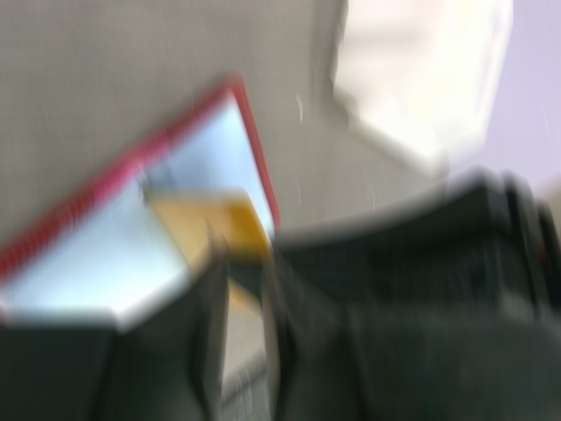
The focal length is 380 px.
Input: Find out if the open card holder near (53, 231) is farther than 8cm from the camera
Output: Yep.
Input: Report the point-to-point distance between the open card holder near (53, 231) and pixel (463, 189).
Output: 15.6cm.
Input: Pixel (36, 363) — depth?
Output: 3.0cm.
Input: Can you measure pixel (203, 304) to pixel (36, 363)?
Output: 6.3cm.
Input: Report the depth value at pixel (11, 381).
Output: 2.9cm.
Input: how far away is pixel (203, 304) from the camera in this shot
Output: 9.2cm.
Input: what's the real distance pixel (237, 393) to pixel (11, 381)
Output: 27.3cm.
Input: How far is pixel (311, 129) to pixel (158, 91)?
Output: 14.3cm.
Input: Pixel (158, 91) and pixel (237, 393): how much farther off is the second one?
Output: 10.6cm.
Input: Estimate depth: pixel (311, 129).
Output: 28.7cm.
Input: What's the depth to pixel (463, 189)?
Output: 14.8cm.
